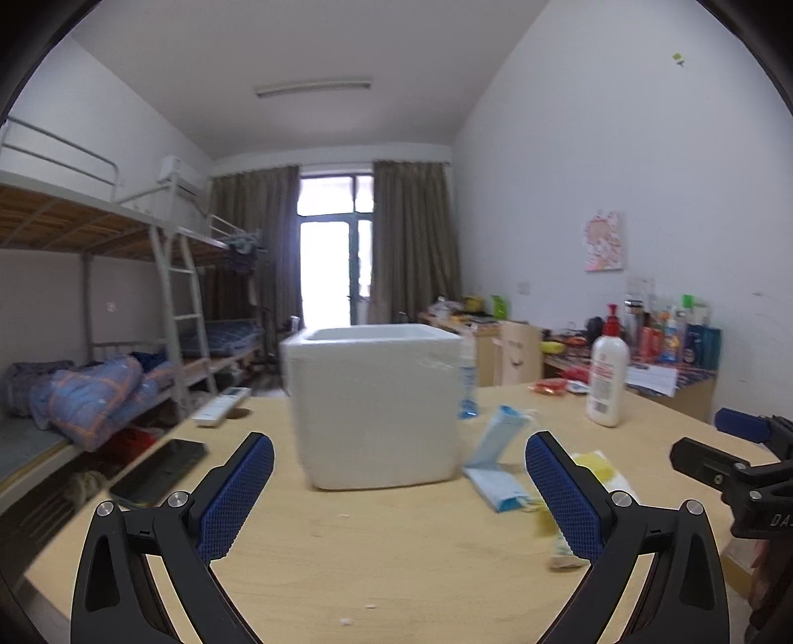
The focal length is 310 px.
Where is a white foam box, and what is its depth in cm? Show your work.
Pixel: (379, 404)
Endpoints: (291, 410), (467, 402)
Apparent span = sqrt((467 - 291)^2 + (410 - 402)^2) = 176 px
Real span ≈ 17.4 cm
Distance from the camera = focal length * real span / apparent span = 310 * 17.4 / 176 = 30.6 cm
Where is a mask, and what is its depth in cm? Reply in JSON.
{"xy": [492, 456], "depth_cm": 32.9}
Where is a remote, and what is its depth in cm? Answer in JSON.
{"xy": [221, 406], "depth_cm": 48.4}
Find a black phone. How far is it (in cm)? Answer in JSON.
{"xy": [159, 471], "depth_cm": 26.6}
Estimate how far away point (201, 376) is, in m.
1.841
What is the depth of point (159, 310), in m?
2.512
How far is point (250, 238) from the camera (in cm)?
277.1
